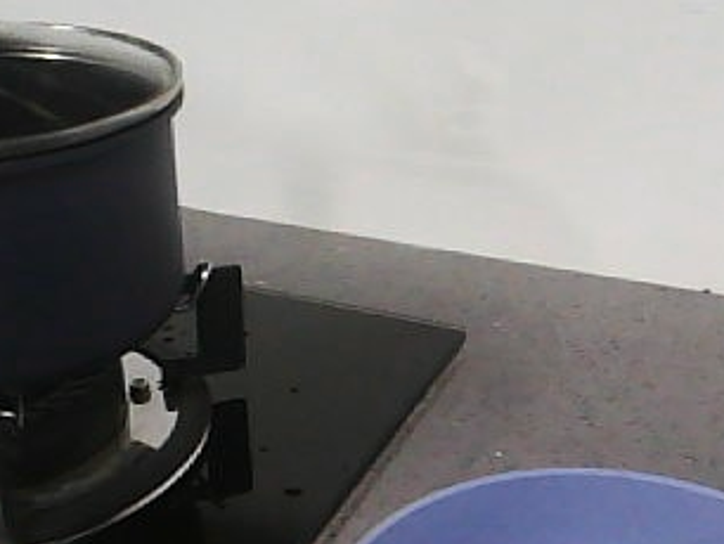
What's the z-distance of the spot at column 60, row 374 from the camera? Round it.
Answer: around 16 in
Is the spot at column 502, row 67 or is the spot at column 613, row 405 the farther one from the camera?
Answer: the spot at column 502, row 67
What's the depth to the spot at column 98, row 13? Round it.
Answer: around 28 in
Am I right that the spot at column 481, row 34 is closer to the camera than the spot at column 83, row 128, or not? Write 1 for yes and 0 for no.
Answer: 0
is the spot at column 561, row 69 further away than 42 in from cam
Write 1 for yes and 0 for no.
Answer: 0
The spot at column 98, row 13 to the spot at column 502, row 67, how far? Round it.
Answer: around 10 in
